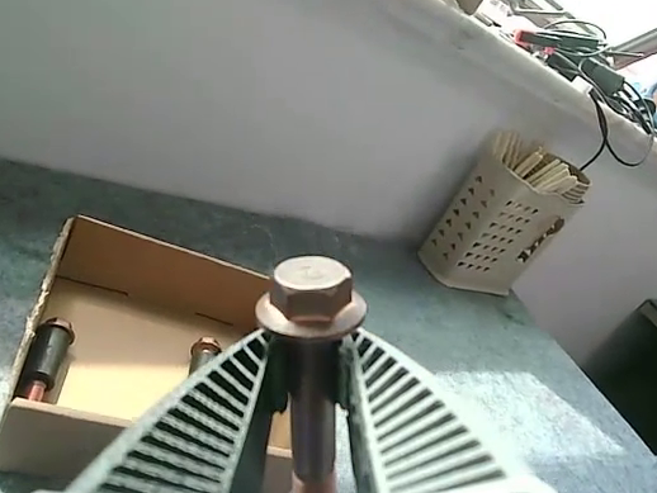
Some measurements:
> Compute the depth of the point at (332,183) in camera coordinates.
0.623m
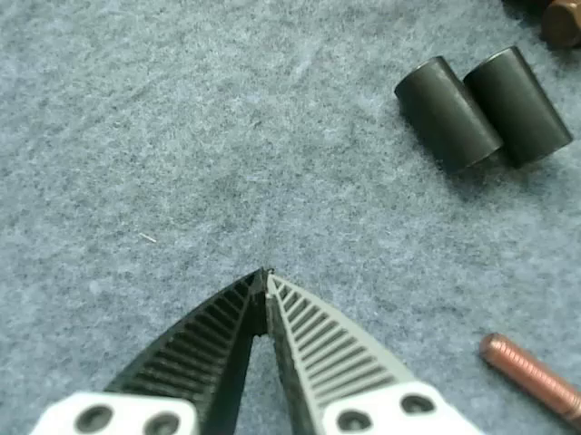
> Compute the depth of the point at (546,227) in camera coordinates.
0.134m
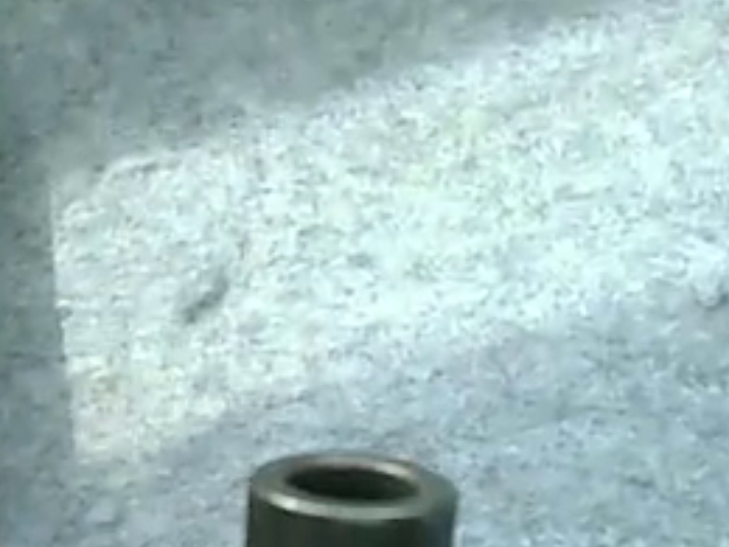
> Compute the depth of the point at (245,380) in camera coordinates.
0.243m
